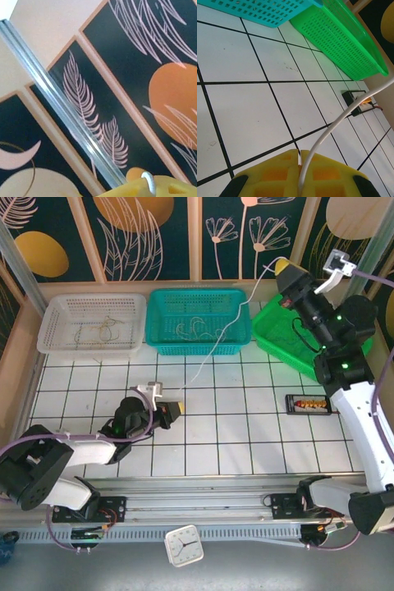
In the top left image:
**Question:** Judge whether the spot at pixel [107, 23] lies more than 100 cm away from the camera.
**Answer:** no

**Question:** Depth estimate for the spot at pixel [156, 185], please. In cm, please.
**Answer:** 8.1 cm

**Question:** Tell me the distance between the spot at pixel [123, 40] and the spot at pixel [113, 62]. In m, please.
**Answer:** 0.078 m

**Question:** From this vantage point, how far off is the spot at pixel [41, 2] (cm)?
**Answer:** 79.7 cm

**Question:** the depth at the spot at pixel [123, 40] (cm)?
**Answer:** 65.4 cm

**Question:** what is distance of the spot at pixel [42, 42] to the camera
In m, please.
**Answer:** 0.887 m

